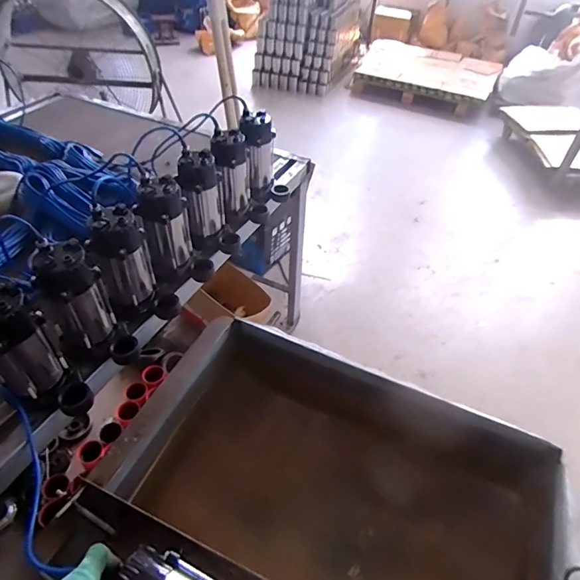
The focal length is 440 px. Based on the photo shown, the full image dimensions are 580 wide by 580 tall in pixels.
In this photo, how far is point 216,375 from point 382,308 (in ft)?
4.256

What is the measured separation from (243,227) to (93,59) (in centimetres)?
148.5

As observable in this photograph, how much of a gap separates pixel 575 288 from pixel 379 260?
1016 millimetres

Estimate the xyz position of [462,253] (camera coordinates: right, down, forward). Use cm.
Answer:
(92.7, -19.8, 237.4)

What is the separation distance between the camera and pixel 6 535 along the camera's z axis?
1.340 metres

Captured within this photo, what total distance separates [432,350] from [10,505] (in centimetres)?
164.4

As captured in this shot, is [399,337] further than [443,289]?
No

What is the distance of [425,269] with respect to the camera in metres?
2.263

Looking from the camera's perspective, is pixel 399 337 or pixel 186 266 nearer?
pixel 186 266

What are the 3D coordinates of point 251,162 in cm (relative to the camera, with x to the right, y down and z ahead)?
(-10.2, -34.0, 118.1)

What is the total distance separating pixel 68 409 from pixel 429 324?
5.370 feet

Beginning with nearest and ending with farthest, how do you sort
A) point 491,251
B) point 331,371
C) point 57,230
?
1. point 331,371
2. point 57,230
3. point 491,251

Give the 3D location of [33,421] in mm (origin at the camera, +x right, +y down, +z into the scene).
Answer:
(-438, 224, 754)

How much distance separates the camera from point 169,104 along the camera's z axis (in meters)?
2.376

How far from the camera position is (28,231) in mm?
1018

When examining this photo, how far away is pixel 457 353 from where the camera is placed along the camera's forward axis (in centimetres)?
193.1

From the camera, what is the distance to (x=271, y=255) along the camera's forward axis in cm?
217.0

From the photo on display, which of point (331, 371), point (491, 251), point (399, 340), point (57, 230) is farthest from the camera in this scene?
point (491, 251)

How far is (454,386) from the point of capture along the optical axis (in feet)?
6.044

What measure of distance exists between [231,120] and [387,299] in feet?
3.728

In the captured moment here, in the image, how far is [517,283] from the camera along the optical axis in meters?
2.283

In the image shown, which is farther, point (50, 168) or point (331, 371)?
point (50, 168)

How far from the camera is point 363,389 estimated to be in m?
0.981
